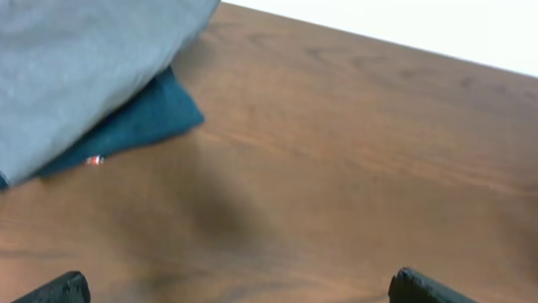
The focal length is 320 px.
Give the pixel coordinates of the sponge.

No sponge in view

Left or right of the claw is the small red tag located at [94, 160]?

Left

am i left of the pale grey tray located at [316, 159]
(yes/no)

Not in frame

